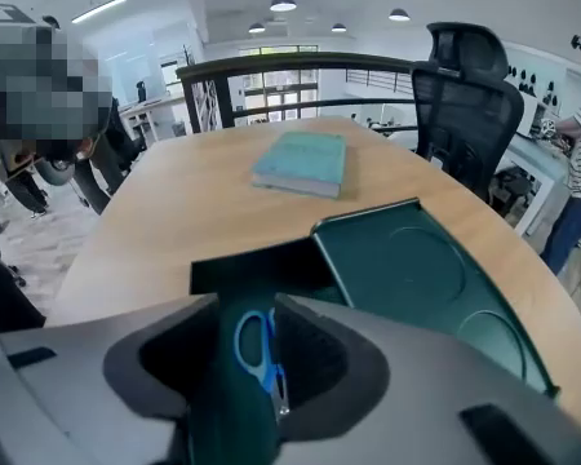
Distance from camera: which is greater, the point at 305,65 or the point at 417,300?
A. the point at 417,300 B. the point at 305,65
B
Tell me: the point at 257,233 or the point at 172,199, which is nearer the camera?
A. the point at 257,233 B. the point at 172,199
A
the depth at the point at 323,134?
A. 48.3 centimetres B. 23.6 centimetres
A
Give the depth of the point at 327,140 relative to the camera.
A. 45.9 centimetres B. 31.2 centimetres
A
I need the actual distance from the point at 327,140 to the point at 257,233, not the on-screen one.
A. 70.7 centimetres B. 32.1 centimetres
B
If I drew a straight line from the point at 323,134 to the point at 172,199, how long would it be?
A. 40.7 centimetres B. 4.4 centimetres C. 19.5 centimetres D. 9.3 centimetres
A
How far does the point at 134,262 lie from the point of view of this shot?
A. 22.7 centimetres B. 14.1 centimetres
A
